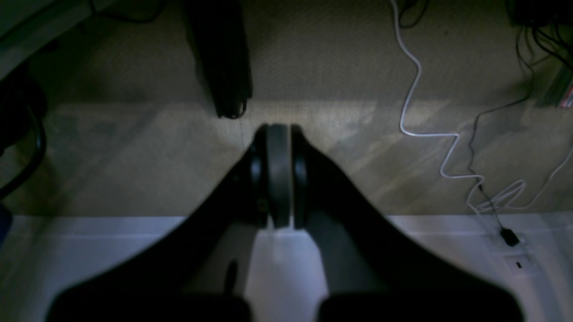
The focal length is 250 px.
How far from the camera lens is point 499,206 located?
911 mm

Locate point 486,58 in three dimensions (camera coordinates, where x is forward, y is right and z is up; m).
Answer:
(0.499, 0.410, 0.211)

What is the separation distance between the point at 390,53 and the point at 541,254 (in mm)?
1072

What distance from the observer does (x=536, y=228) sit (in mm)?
977

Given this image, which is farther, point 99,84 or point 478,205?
point 478,205

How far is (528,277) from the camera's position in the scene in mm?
897

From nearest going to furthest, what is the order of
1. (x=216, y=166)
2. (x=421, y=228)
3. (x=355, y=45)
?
(x=355, y=45)
(x=216, y=166)
(x=421, y=228)

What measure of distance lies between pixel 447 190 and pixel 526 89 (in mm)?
374

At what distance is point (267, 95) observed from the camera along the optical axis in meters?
0.546

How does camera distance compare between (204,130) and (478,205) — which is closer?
(204,130)

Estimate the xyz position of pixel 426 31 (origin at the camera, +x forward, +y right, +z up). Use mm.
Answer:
(456, 260, 244)

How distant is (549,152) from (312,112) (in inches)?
28.88

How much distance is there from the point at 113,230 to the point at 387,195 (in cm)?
100.6

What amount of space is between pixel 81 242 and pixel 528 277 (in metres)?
1.664

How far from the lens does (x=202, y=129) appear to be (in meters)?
0.606

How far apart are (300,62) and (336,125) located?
0.189m

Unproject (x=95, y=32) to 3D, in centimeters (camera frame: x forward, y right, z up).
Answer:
(44.3, -35.0, 23.5)

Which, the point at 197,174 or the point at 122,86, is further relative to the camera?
the point at 197,174

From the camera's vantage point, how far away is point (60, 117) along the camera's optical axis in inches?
22.33

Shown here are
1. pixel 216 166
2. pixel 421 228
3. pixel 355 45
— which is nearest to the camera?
pixel 355 45

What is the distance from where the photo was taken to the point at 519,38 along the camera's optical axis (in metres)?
0.473

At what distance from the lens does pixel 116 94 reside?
1.740 ft

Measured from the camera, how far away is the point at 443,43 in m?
0.473
